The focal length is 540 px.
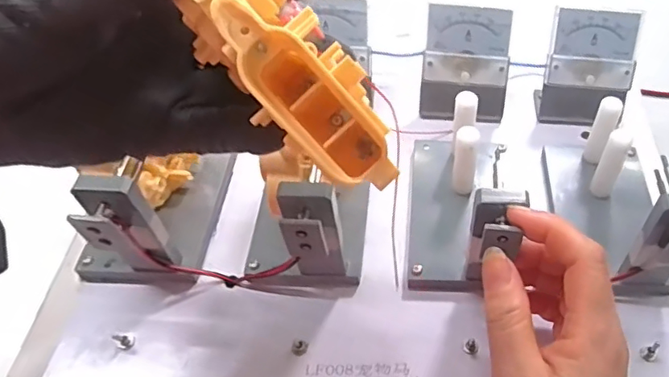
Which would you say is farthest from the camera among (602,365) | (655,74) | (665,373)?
(655,74)

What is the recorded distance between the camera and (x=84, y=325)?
33.8 centimetres

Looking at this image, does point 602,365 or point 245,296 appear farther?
point 245,296

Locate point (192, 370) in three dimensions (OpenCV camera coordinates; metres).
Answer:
(-0.076, 0.101, 0.313)

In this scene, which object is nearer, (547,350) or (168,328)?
(547,350)

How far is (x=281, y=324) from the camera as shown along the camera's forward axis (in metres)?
0.326

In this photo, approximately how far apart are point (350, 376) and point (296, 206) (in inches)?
3.93

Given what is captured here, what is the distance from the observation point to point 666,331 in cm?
28.8

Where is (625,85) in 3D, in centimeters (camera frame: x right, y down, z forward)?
(21.5, -7.7, 37.9)

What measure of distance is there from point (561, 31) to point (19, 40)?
1.060ft

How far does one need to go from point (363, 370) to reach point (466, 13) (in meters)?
0.256

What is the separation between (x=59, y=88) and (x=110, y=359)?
17.0 centimetres

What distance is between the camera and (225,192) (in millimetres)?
390

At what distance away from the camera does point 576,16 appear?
37.7 cm

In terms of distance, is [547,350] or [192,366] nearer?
[547,350]

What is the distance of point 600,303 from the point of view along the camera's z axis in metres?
0.223

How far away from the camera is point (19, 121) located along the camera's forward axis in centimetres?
21.8

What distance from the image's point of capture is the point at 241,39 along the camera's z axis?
181 mm

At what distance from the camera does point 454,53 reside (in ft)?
1.309

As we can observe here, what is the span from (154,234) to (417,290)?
15.1cm

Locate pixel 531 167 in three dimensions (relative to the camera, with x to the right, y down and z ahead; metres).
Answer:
(0.146, -0.016, 0.385)

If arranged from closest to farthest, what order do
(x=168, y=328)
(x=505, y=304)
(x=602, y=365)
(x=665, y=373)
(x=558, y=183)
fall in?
(x=602, y=365), (x=505, y=304), (x=665, y=373), (x=168, y=328), (x=558, y=183)

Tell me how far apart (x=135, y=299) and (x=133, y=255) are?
3.6 centimetres
